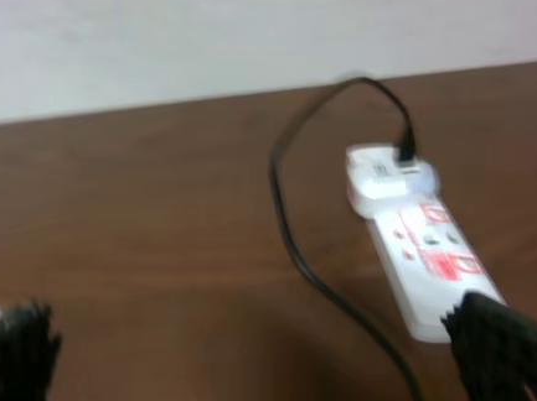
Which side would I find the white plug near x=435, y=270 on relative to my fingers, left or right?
right
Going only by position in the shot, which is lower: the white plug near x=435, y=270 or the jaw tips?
the jaw tips
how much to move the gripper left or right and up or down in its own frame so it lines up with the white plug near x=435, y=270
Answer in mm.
right: 139, down: 105
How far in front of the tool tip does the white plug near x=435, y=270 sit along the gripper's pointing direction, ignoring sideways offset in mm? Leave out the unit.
169
